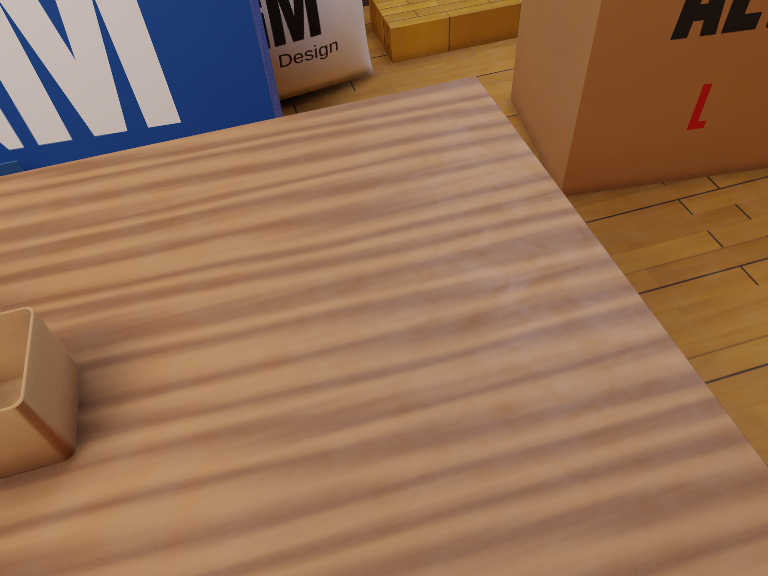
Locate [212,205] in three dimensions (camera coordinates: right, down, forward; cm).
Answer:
(-19.9, -9.6, 70.6)

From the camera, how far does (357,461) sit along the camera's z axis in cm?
49.0

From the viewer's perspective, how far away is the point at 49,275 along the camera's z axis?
64.7cm

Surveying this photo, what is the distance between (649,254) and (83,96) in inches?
48.99

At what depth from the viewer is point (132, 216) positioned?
2.301 feet

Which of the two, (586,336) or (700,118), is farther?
(700,118)

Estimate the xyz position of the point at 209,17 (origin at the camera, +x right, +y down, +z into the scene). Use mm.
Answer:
(-310, -481, 1080)

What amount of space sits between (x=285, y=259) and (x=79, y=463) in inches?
10.56

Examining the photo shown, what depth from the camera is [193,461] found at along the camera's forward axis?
499mm

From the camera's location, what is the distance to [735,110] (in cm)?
142.4

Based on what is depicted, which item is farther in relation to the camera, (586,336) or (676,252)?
(676,252)

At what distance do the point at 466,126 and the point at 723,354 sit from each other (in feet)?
2.65

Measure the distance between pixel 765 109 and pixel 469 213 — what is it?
3.807ft

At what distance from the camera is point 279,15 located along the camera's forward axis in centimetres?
163.2

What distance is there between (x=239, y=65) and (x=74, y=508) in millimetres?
903

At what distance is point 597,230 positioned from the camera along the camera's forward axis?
1472 millimetres

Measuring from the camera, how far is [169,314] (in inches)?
23.71

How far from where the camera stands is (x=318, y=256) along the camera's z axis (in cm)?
64.2

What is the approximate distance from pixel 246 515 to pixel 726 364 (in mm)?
1082

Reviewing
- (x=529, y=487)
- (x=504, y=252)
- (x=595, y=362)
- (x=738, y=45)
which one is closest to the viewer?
(x=529, y=487)

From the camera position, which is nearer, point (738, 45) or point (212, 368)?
point (212, 368)

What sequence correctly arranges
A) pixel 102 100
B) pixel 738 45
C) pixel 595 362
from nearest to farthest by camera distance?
pixel 595 362 < pixel 102 100 < pixel 738 45

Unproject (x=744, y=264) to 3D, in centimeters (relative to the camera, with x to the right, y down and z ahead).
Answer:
(81.6, -5.3, 137.5)
